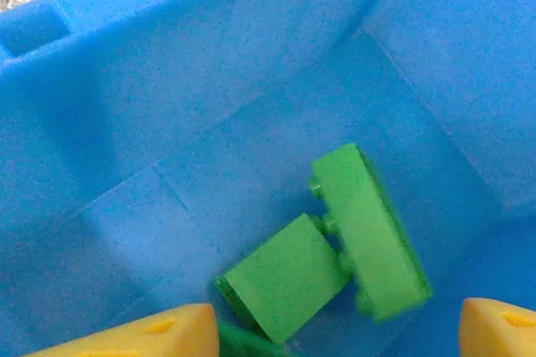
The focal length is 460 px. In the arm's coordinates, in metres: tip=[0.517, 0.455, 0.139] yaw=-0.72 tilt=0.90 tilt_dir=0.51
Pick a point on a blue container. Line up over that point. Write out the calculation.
Blue container: at (520, 69)
Going straight down, the gripper lands at: (252, 331)
Offset right in the picture ≈ 0.101 m
Offset up in the picture ≈ 0.103 m
Picture right, in the arm's axes = (cos(yaw), sin(yaw)) = (cos(-0.72), sin(-0.72)) = (0.752, -0.659)
Picture up, in the arm's axes = (-sin(yaw), cos(yaw)) = (0.659, 0.752)
Move = offset right × picture right + offset up × picture up = 0.101 × (0.752, -0.659) + 0.103 × (0.659, 0.752) = (0.144, 0.011) m
Goal = tip + move = (0.517, 0.455) + (0.144, 0.011) = (0.661, 0.466) m
Length of the move = √(0.144² + 0.011²) = 0.144 m
Lined up before the move (within 0.02 m)? 0.144 ≥ 0.02, so no
